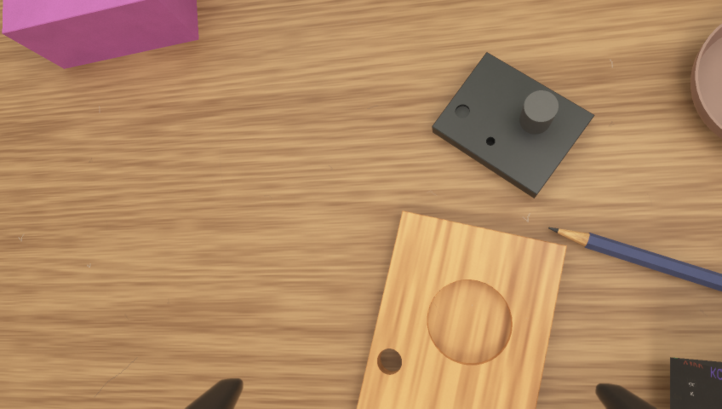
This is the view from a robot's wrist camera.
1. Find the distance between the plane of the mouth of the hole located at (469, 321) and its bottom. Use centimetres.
1
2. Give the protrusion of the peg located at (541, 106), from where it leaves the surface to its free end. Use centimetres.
2
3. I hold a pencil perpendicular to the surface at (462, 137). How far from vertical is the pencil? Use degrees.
0
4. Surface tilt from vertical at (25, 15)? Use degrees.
90
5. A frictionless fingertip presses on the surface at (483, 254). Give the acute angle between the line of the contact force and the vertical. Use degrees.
0
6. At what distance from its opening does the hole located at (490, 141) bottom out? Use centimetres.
1
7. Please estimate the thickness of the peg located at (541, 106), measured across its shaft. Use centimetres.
2
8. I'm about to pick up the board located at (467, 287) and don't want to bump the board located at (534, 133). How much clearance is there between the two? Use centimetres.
3
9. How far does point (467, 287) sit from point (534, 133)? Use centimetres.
10
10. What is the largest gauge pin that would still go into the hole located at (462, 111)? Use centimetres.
1
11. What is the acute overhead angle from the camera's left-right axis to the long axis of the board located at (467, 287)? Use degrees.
76
